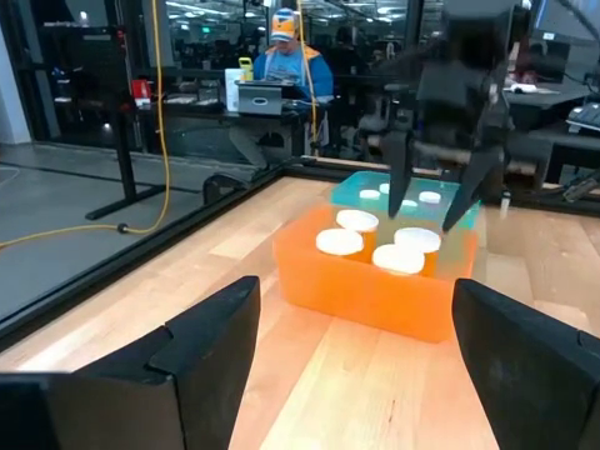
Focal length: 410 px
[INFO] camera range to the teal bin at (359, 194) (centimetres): 54.9
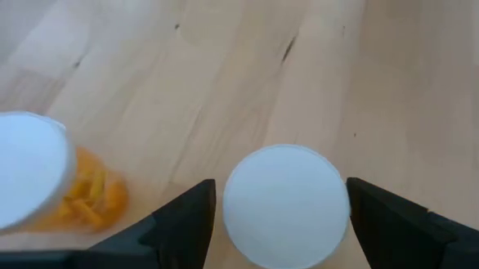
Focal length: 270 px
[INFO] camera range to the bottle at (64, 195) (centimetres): 9.5
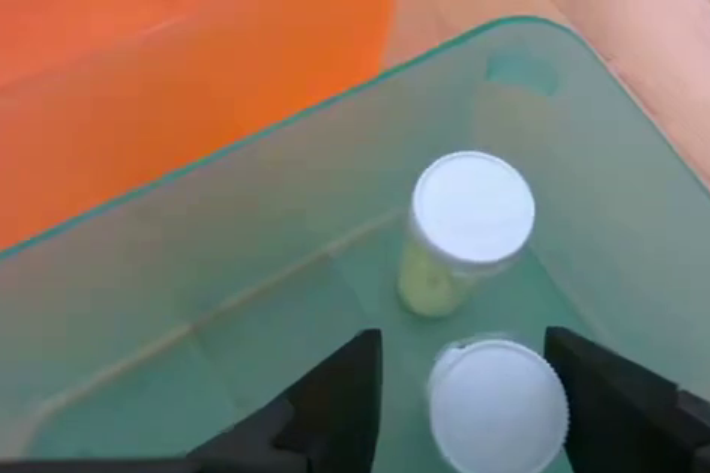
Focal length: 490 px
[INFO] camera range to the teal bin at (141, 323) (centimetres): 14.3
